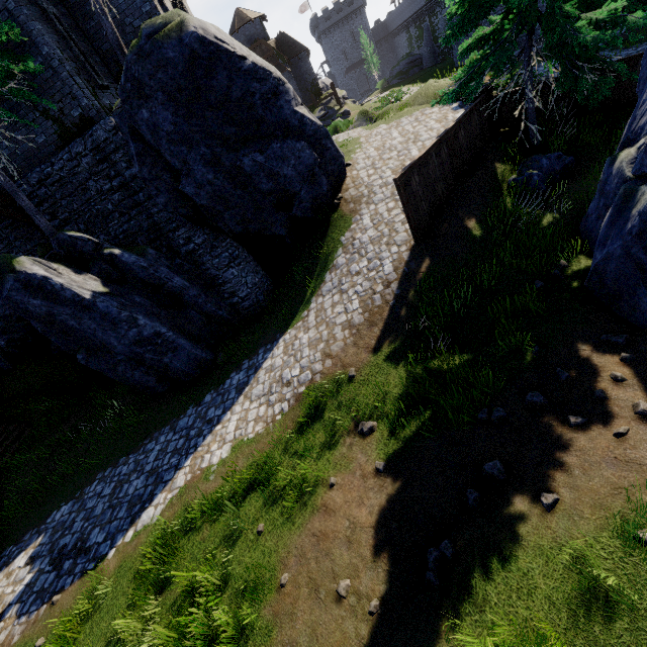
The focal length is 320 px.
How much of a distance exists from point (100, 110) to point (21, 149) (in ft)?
11.1

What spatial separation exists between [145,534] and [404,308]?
822 centimetres

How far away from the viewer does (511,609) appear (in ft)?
12.5

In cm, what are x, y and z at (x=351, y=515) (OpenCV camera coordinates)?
(49, 335, 566)

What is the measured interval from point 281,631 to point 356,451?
295 centimetres

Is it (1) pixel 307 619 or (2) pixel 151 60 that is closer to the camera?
(1) pixel 307 619

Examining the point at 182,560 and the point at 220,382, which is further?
the point at 220,382

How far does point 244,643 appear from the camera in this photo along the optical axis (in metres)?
4.95

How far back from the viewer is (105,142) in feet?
36.7

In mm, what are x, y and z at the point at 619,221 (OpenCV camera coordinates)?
(5638, -1937, 6168)

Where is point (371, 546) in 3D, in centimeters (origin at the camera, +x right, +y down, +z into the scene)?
(77, 355, 516)

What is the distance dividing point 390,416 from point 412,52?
237ft

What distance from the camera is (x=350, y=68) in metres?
71.7

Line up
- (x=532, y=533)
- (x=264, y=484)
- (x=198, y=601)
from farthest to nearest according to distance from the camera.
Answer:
(x=264, y=484), (x=198, y=601), (x=532, y=533)

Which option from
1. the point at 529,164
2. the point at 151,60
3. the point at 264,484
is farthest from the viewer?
the point at 529,164

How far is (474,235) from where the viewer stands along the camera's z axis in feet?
30.2

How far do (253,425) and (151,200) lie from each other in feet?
29.5

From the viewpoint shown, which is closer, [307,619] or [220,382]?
[307,619]

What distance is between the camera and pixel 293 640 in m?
4.70

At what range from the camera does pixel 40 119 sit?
37.0 ft

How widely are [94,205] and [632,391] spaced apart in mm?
16370

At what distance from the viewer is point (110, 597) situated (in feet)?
21.6

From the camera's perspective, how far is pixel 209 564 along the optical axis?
19.9 ft
